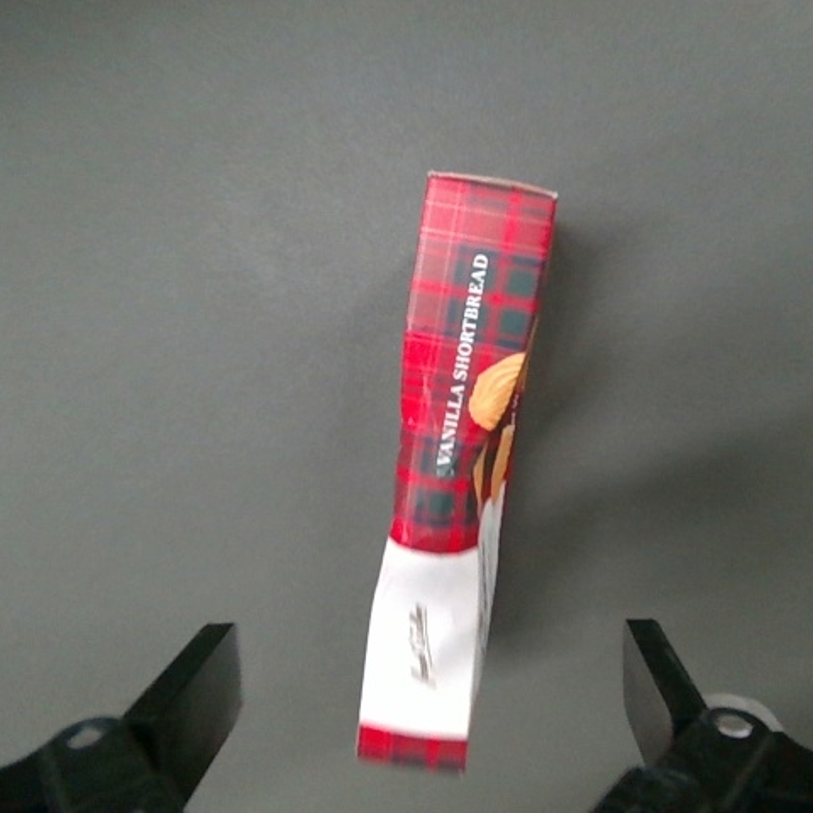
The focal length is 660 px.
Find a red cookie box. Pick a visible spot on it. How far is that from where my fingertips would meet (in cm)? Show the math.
Where the fingertips would meet: pixel (426, 625), depth ≈ 16.3 cm
Red cookie box: pixel (458, 458), depth ≈ 20.3 cm
Forward = object depth - fingertip depth = 20.3 - 16.3 = 4.0 cm
Right of the fingertips ≈ 0.7 cm
Down from the fingertips ≈ -3.9 cm
Distance = √(forward² + right² + down²) = √(4.0² + 0.7² + (-3.9)²) = 5.6 cm
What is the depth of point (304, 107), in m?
0.293
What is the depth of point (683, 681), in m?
0.117
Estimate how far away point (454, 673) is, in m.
0.223
